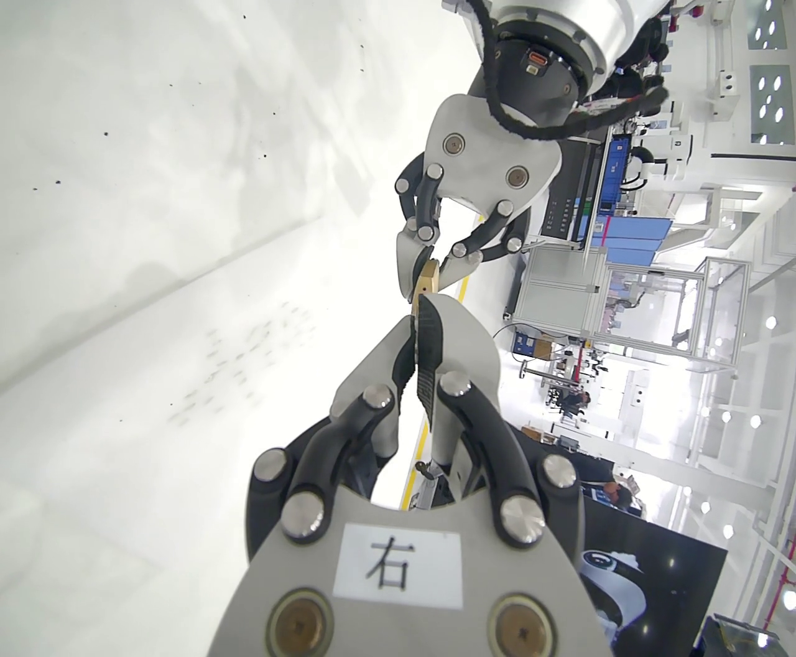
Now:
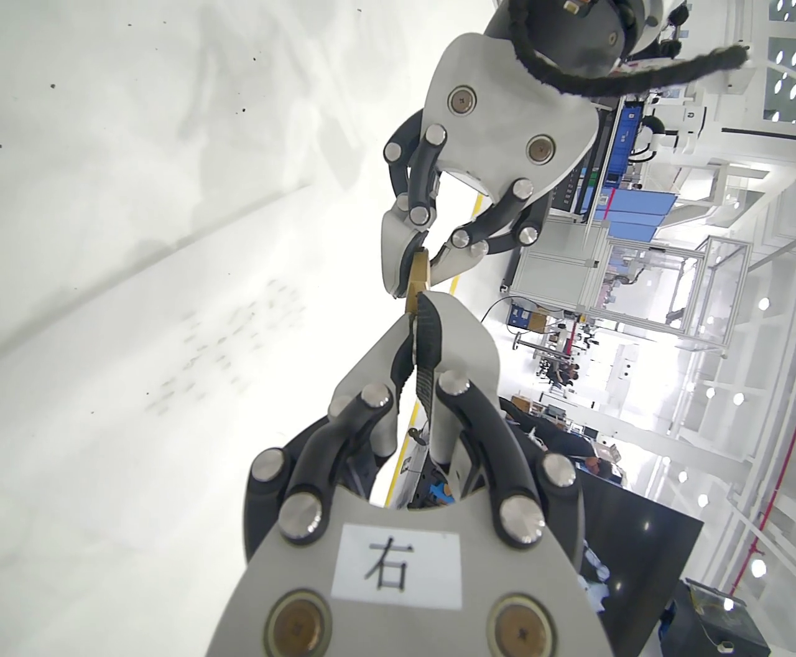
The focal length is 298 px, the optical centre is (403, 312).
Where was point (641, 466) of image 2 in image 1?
[661, 498]
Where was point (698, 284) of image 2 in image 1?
[701, 305]
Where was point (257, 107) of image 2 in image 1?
[276, 152]
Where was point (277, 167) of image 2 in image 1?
[293, 201]
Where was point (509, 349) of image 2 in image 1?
[515, 378]
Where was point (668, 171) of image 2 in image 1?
[662, 197]
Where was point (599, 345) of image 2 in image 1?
[609, 372]
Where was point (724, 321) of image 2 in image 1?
[731, 341]
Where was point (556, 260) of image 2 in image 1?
[558, 287]
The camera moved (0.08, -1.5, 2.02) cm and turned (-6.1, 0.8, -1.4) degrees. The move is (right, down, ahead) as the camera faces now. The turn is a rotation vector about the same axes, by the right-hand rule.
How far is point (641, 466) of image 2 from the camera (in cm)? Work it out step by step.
Same point in image 1: (661, 498)
Lens distortion: too large to triangulate
Depth by eye ≈ 489.4 cm
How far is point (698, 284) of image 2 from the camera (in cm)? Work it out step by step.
Same point in image 1: (701, 305)
Lens distortion: too large to triangulate
Depth by eye ≈ 255.7 cm
